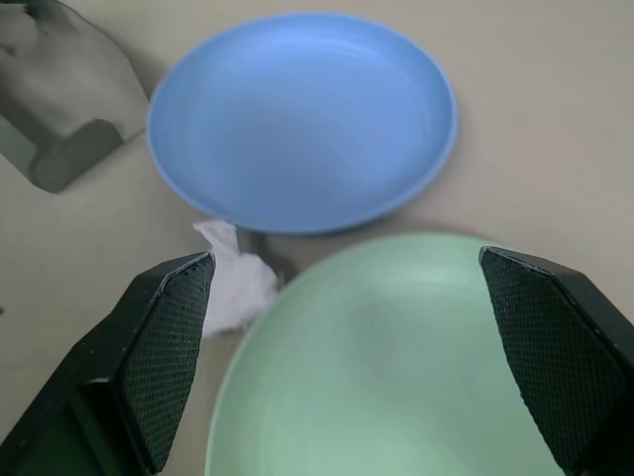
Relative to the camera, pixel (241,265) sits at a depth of 18.9 cm.
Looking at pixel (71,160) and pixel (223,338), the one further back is pixel (71,160).
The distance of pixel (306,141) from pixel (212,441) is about 18.4 cm.
